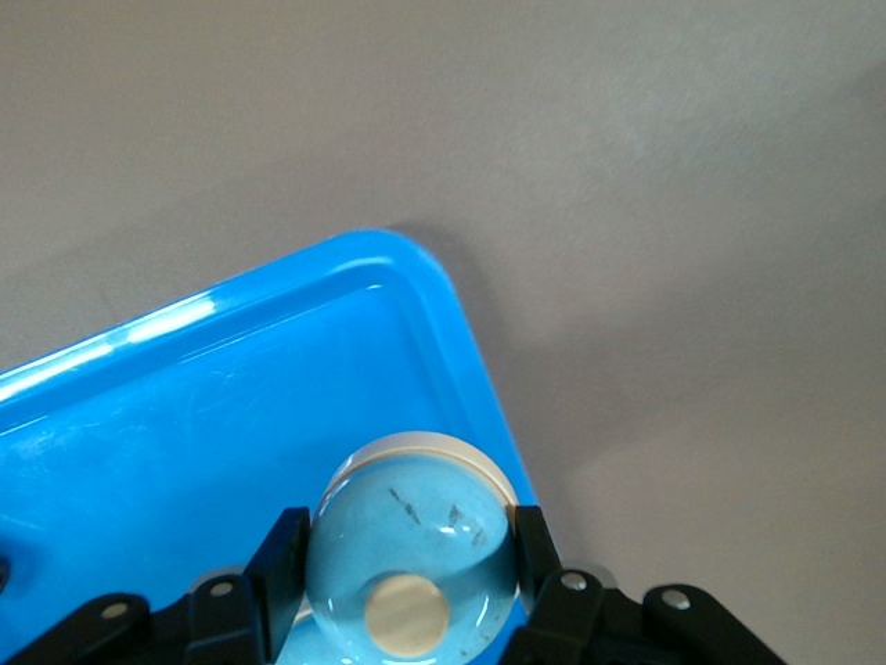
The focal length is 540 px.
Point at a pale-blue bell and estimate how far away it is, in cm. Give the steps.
Pixel: (416, 500)
Edge pixels: (308, 548), (514, 548)
Size in the image = 514 − 308 = 206 px
Real size ≈ 5.3 cm
Distance from the camera = focal length × real size / size in the image = 540 × 5.3 / 206 = 13.9 cm
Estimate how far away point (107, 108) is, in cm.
24.1
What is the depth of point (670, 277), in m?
0.26
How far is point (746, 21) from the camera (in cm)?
23.9
